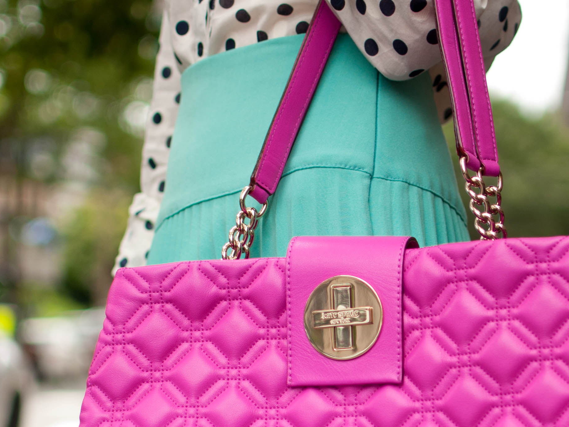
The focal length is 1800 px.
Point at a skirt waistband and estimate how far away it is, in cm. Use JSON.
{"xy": [324, 135], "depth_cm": 118.8}
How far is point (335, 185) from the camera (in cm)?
118.1
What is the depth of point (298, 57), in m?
1.183
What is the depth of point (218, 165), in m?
1.217
